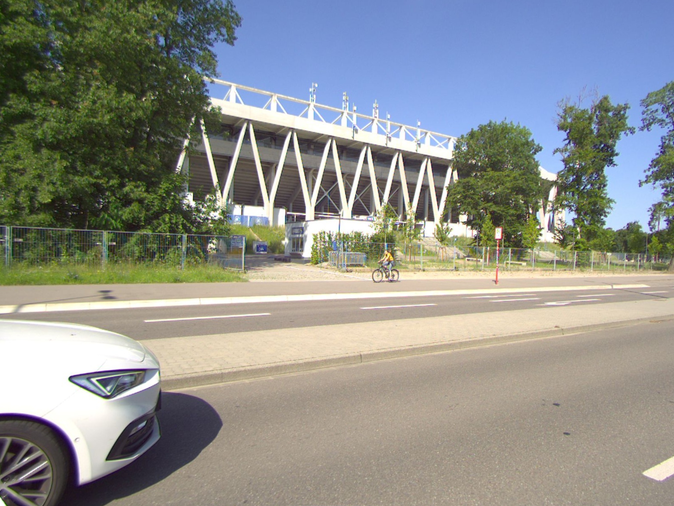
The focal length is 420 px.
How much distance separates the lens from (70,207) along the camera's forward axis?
21081mm

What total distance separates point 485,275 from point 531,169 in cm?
4152

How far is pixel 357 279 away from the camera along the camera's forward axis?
21135mm

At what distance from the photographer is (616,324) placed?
9.39m

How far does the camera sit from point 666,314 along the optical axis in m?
11.2

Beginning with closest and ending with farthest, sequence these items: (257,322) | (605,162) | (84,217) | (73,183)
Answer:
1. (257,322)
2. (73,183)
3. (84,217)
4. (605,162)

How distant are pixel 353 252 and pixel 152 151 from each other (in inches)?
628

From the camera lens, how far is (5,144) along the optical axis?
770 inches

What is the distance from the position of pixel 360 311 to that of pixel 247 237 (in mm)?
49506

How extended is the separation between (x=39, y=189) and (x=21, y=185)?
1.65m

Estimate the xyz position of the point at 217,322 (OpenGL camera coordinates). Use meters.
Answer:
(-2.54, -1.43, -8.82)

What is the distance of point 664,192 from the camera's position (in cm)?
5064

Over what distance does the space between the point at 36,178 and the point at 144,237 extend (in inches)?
203

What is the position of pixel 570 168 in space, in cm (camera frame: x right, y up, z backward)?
(2746, 956, -4911)

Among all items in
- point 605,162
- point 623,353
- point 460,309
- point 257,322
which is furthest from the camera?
point 605,162

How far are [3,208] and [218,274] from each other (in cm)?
983

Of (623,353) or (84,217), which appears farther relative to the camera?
(84,217)

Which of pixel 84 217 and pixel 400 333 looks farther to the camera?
pixel 84 217

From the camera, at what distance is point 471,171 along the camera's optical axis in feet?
214

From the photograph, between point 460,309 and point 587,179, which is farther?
point 587,179

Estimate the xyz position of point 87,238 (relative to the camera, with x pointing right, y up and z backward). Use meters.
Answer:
(-12.39, 0.70, -20.63)

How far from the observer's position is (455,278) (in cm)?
2380

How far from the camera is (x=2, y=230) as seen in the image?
1828 centimetres
